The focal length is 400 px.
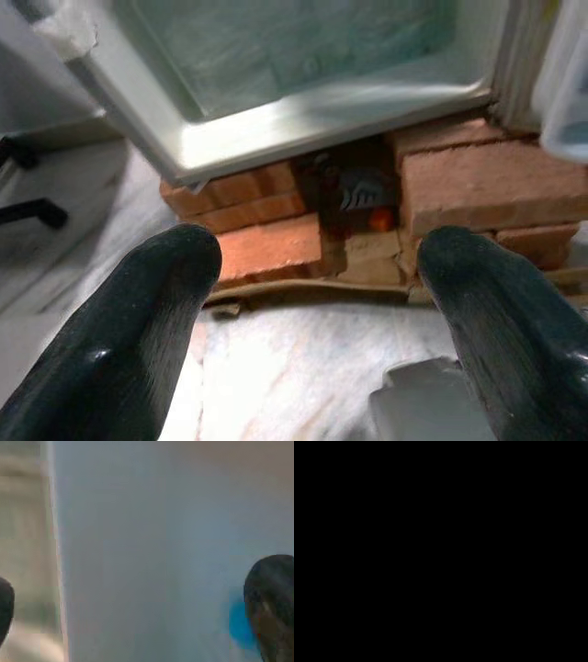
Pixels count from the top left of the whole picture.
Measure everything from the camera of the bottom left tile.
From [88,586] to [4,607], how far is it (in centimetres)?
13.8

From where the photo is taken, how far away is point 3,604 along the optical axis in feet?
0.298

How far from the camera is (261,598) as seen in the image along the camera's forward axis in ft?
0.310

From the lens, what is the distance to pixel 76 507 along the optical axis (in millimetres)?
210

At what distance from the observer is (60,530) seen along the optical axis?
213 millimetres

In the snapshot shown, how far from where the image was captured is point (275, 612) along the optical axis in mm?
89

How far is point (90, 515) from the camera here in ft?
0.697

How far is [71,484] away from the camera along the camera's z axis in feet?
0.670

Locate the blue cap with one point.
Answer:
[237, 626]

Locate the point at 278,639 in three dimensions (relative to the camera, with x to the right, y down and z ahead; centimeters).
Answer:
(2.8, 1.9, 8.7)

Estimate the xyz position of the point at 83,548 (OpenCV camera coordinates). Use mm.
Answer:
(-36, -2, 220)

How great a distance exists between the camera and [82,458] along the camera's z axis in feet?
0.654
